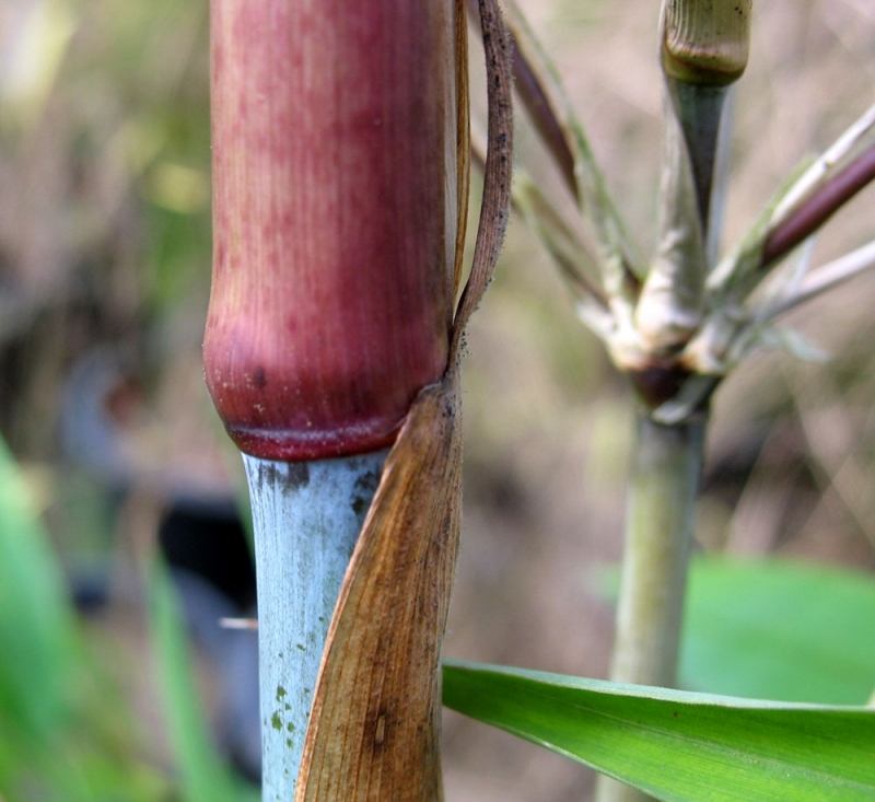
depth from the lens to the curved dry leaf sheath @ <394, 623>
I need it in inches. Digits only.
4.1

